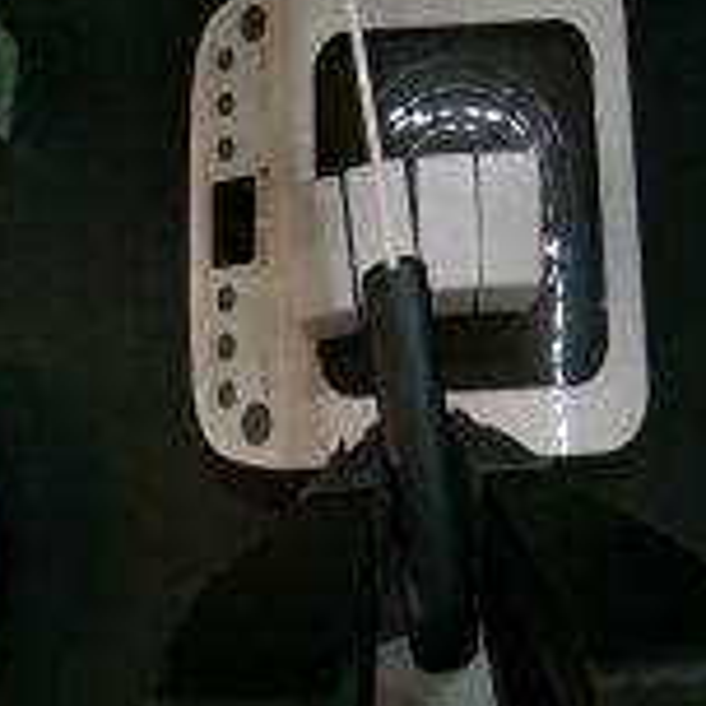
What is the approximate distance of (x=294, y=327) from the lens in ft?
0.99

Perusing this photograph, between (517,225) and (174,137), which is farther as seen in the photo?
(174,137)

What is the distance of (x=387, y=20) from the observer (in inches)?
12.54

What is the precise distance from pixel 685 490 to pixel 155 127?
0.890 ft

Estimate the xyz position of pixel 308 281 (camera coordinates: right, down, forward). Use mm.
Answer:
(-16, -20, 272)

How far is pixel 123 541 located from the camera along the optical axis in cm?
32.3

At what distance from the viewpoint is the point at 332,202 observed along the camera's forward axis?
0.897 ft

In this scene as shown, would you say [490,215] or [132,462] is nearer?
[490,215]

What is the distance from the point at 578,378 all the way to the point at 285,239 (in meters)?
0.13

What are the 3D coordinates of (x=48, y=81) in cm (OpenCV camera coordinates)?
(-14.5, -9.8, 35.7)

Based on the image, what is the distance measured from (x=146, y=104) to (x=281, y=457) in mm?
149

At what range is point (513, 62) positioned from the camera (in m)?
0.32

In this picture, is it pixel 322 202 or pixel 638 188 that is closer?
pixel 322 202

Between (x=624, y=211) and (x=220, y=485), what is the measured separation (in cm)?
19.4

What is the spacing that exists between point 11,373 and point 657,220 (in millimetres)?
299

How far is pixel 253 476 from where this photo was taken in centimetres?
32.3

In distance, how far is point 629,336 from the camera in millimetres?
292

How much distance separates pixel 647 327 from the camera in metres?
0.32

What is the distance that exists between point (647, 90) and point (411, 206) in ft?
0.48

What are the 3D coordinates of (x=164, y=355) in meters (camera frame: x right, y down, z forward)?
(-0.084, 0.001, 0.334)

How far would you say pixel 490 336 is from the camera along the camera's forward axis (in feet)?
0.98
